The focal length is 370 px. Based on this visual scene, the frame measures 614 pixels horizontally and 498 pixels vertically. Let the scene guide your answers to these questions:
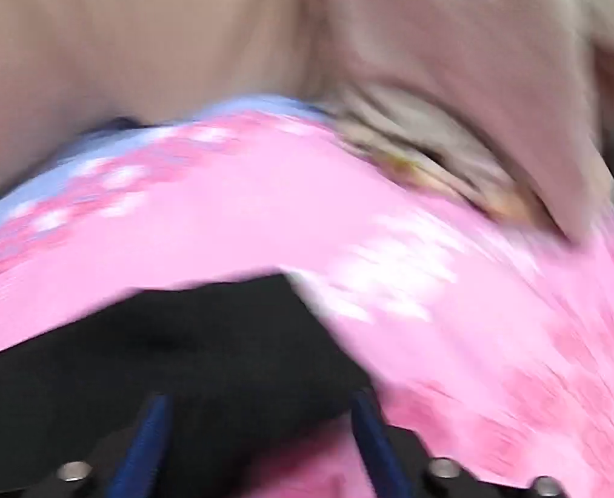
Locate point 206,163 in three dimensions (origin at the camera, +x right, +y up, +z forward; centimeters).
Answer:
(-10.7, 9.5, 38.9)

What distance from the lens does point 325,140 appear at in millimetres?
416

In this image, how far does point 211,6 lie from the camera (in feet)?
1.250

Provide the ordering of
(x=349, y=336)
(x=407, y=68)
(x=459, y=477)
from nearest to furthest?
(x=459, y=477) → (x=349, y=336) → (x=407, y=68)

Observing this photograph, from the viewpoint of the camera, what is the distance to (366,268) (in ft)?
0.828

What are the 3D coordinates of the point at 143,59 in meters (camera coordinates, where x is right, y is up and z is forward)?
(-0.190, 0.243, 0.387)

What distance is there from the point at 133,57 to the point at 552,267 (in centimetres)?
51.1

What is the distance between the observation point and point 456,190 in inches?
13.85

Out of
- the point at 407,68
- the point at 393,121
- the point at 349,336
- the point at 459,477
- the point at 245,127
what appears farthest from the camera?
the point at 245,127

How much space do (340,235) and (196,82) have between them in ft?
1.032

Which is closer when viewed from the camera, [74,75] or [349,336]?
[349,336]

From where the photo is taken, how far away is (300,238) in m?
0.281

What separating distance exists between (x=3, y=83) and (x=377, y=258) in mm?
465

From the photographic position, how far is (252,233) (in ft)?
0.955

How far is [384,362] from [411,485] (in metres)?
0.137

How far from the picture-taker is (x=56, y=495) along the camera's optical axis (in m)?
0.050

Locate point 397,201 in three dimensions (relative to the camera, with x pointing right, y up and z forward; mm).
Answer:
(80, 43, 320)

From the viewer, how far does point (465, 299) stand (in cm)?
23.6

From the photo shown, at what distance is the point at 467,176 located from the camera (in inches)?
13.68

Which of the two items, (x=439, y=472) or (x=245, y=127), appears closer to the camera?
(x=439, y=472)

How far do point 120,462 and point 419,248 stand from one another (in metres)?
0.243

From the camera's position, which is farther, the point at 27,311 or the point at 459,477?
the point at 27,311

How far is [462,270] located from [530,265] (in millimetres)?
102
